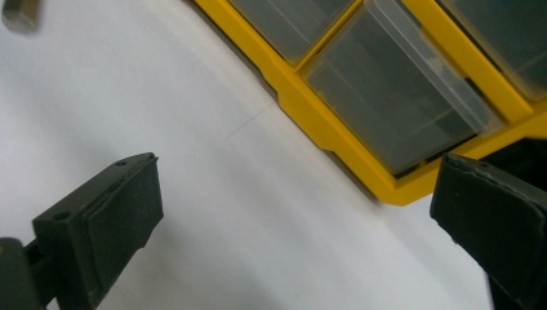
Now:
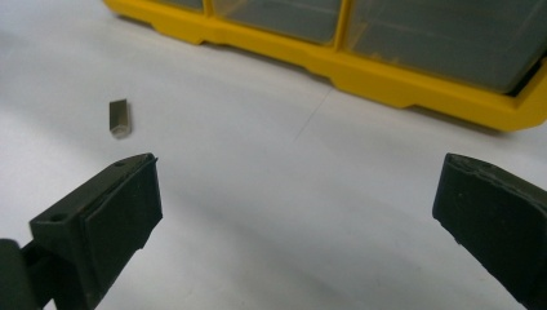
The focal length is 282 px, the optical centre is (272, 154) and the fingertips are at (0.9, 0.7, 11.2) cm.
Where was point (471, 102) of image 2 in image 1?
[371, 170]
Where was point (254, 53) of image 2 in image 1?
[216, 26]
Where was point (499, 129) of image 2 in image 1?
[378, 198]
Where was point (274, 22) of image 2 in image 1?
[252, 11]
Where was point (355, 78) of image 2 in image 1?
[299, 105]
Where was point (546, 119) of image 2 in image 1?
[407, 204]
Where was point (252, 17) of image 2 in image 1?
out of view
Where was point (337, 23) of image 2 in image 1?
[307, 52]
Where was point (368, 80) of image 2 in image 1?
[308, 112]
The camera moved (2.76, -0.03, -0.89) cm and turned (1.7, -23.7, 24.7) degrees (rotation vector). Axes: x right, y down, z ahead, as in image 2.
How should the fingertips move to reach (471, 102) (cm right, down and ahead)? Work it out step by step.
Match in image 1: (371, 170)
Lens distortion: small
Without the rotation = (371, 170) rotated by (-1.7, 23.7, -24.7) degrees = (530, 99)
Shift in x = 530 − 471 = 59 px
Pixels from centre = 530 − 272 = 258 px
Depth = (focal length × move right − pixels from centre × move ahead) / shift = (282 × 2.76 − 258 × (-0.89)) / 59 = (778.32 − (-229.62)) / 59 = 1007.94 / 59 = 17.1 cm
Right of the camera = (x − centre x) × depth / focal length = (471 − 272) × 17.1 / 282 = 12.1 cm
Down from the camera = (y − centre y) × depth / focal length = (102 − 154) × 17.1 / 282 = -3.2 cm
Offset = (right, down, depth) − fingertips = (12.1, -3.2, 17.1) − (0.9, 0.7, 11.2) = (11.2, -3.9, 5.9) cm
Would the fingertips close on that exact spot? no
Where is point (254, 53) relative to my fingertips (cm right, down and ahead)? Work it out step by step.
Match in image 1: (216, 26)
Lens distortion: small
Without the rotation = (216, 26) rotated by (-1.7, 23.7, -24.7) degrees = (285, 49)
Shift in x = 285 − 254 = 31 px
Pixels from centre = 285 − 272 = 13 px
Depth = (focal length × move right − pixels from centre × move ahead) / shift = (282 × 2.76 − 13 × (-0.89)) / 31 = (778.32 − (-11.57)) / 31 = 789.89 / 31 = 25.5 cm
Right of the camera = (x − centre x) × depth / focal length = (254 − 272) × 25.5 / 282 = -1.6 cm
Down from the camera = (y − centre y) × depth / focal length = (53 − 154) × 25.5 / 282 = -9.1 cm
Offset = (right, down, depth) − fingertips = (-1.6, -9.1, 25.5) − (0.9, 0.7, 11.2) = (-2.5, -9.8, 14.3) cm
Would the fingertips close on that exact spot? no
